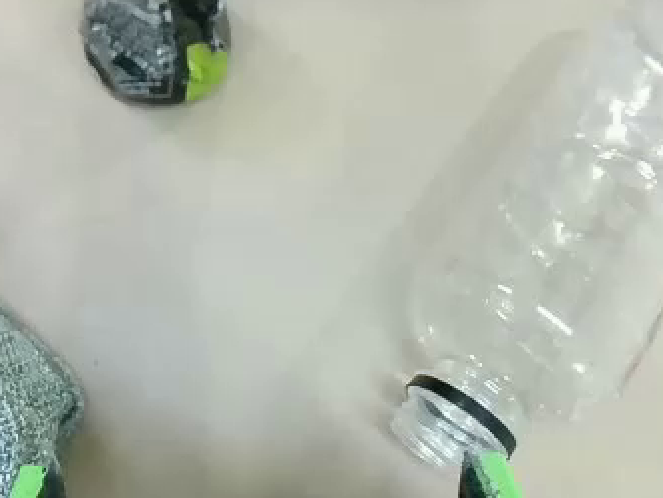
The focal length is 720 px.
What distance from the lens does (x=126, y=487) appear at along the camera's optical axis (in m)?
0.235

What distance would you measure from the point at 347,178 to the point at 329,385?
7.8cm

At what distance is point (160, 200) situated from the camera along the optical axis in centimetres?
25.6

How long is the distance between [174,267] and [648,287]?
0.167m

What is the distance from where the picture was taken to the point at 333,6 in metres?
0.289

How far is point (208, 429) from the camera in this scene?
24.6cm

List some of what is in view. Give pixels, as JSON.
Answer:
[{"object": "big clear bottle", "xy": [590, 206]}]

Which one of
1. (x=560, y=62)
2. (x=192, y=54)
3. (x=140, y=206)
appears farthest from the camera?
(x=560, y=62)

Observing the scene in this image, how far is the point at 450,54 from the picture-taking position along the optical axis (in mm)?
300

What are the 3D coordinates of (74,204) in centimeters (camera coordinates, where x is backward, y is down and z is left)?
(-24.7, -1.7, 9.1)

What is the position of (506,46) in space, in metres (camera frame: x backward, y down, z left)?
(-0.309, -0.090, -0.079)

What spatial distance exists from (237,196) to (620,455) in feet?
0.641

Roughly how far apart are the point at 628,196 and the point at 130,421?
19.1 centimetres

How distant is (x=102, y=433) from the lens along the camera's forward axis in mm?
236

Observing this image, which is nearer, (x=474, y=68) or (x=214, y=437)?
(x=214, y=437)

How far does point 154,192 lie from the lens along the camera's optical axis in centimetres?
25.6

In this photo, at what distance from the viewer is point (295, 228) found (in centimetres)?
26.8

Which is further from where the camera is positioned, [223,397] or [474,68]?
[474,68]
